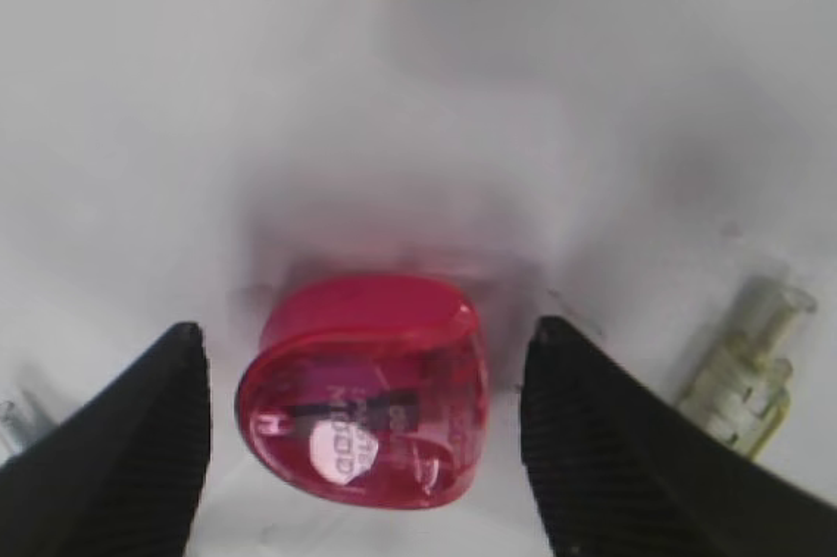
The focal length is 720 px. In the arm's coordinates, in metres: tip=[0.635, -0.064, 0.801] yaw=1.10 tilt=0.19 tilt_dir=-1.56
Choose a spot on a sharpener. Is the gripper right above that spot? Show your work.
Sharpener: at (367, 396)
Going straight down, the gripper lands at: (362, 342)
Gap right in the picture ≈ 0.002 m
Gap up in the picture ≈ -0.002 m
Picture right, in the arm's axes = (cos(yaw), sin(yaw)) = (cos(1.10), sin(1.10)) = (0.454, 0.891)
Picture up, in the arm's axes = (-sin(yaw), cos(yaw)) = (-0.891, 0.454)
Move = gap right * picture right + gap up * picture up = 0.002 * (0.454, 0.891) + (-0.002) * (-0.891, 0.454) = (0.003, 0.001) m
Target = tip + move = (0.635, -0.064) + (0.003, 0.001) = (0.638, -0.063) m
Distance to move = sqrt(0.003^2 + 0.001^2) = 0.003 m
Lined up (within 0.02 m)? 0.003 < 0.02, so yes
